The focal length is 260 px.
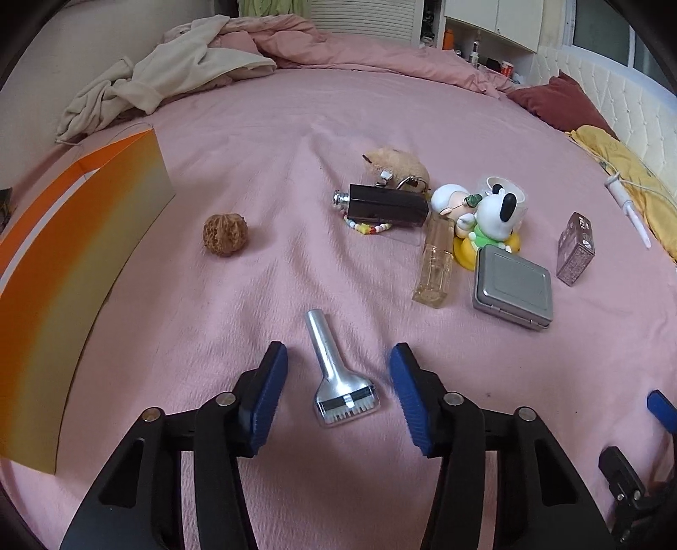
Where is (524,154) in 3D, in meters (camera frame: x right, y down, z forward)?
(0.304, -0.207, 0.297)

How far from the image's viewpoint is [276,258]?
14.5 centimetres

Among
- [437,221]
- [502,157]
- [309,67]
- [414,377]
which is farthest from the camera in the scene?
[309,67]

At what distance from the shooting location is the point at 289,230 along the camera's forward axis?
0.159 metres

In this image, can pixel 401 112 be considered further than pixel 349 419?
Yes

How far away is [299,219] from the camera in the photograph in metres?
0.165

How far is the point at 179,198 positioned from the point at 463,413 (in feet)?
0.773

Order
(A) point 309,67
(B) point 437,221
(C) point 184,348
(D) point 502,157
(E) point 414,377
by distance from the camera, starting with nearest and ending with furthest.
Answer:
(E) point 414,377, (C) point 184,348, (B) point 437,221, (D) point 502,157, (A) point 309,67

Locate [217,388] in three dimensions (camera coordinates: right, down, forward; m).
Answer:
(-0.052, 0.046, 0.099)

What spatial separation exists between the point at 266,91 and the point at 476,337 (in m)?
0.581

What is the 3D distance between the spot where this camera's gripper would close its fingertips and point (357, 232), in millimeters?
74

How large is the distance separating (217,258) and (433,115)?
41.3cm

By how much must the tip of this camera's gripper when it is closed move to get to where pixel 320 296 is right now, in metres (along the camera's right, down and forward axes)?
(-0.008, -0.028, 0.000)

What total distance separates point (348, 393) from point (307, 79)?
70.0 cm

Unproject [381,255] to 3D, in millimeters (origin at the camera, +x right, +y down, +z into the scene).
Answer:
(26, -16, 150)

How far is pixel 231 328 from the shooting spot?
0.117 meters

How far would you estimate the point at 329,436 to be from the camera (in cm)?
9.2

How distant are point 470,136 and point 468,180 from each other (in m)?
0.164

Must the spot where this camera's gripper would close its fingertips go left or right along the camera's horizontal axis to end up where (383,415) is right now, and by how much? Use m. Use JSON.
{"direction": "right", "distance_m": 0.020}

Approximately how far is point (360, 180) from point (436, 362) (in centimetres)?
15.3

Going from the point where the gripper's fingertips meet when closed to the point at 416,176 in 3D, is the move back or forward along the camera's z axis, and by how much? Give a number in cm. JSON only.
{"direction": "forward", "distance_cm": 3.2}

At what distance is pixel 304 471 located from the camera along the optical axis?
0.082 meters

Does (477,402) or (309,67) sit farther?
(309,67)

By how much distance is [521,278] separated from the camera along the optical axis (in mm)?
123

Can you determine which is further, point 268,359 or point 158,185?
point 158,185

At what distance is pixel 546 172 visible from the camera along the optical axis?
26.8 centimetres

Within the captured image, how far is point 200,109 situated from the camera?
369 millimetres
